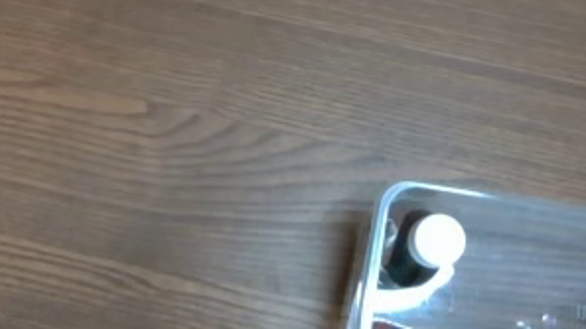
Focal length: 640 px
<question>Tell me if the spot at column 235, row 127 is beyond 80 centimetres from the camera.
A. No
B. Yes</question>
<answer>A.</answer>
<question>How far is the spot at column 494, row 67 from me, looking through this camera?
A. 313.2 centimetres
B. 52.7 centimetres
C. 172.9 centimetres
D. 95.4 centimetres</question>
<answer>B.</answer>
<question>Please tell me the depth of the spot at column 166, row 93 as seen from the camera.
A. 76.0 centimetres
B. 49.3 centimetres
C. 32.0 centimetres</question>
<answer>B.</answer>
<question>How far away from the viewer does the spot at column 192, row 227 sit?
A. 70.7 centimetres
B. 47.4 centimetres
C. 105.4 centimetres
D. 31.8 centimetres</question>
<answer>B.</answer>
<question>Camera-to-spot at column 308, row 99 range?
A. 50.4 centimetres
B. 100.1 centimetres</question>
<answer>A.</answer>
<question>Please determine how far apart the spot at column 318, row 276 and the spot at column 235, row 127 are.
A. 23.2 centimetres
B. 41.3 centimetres
C. 13.0 centimetres</question>
<answer>C.</answer>
